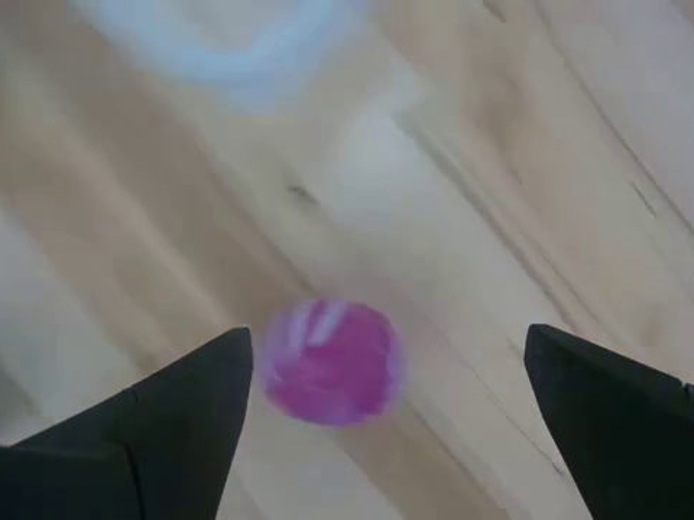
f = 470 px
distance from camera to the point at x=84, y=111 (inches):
7.9
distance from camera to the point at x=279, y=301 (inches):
8.1
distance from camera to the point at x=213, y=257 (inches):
8.0
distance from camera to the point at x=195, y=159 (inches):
8.0
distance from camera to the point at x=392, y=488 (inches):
8.1
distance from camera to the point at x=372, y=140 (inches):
8.2
